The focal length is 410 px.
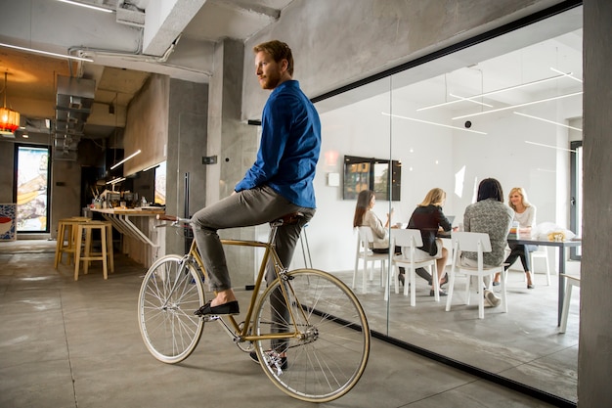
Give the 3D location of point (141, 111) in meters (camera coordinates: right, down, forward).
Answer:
(-3.05, -1.72, 7.64)

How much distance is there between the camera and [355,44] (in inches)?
116

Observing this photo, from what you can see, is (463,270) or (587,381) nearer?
(587,381)

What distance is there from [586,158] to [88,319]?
11.1 feet

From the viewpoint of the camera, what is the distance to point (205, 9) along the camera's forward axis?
407 centimetres

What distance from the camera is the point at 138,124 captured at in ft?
26.1

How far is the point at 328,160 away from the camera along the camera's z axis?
381 cm

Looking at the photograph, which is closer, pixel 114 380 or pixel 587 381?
pixel 587 381

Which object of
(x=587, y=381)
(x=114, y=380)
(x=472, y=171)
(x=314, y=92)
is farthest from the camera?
(x=314, y=92)

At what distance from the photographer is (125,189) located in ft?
28.4

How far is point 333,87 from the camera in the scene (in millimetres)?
3271

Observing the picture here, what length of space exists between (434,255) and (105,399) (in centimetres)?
199

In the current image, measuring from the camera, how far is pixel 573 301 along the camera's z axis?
6.26 feet

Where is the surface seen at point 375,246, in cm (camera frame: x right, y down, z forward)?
(53, 32, 313)

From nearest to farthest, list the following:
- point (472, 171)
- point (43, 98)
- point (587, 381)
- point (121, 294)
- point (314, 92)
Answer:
point (587, 381) < point (472, 171) < point (314, 92) < point (121, 294) < point (43, 98)

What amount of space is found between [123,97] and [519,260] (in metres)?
8.58

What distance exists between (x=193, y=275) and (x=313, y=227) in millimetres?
1740

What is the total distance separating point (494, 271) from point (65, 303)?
3542 millimetres

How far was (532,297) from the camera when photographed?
2150 mm

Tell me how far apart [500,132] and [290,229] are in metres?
1.30

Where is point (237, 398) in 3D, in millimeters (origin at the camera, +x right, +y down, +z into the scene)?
(-313, 883, 1876)

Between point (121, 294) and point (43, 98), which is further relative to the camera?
point (43, 98)

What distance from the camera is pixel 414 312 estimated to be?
8.92 feet
